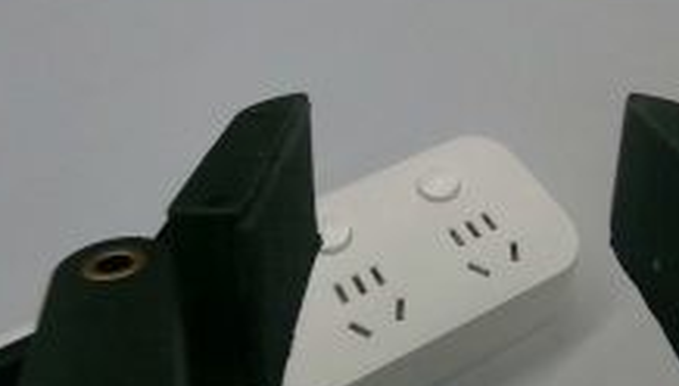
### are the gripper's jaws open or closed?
the jaws are open, with a wide gap between them.

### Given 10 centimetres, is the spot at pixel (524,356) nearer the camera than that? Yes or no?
No

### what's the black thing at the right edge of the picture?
it's one of the gripper's jaws.

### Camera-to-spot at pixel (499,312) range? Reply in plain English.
That's 20.8 centimetres.

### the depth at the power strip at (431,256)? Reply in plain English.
Its depth is about 21.9 centimetres.

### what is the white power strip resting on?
a plain grey surface

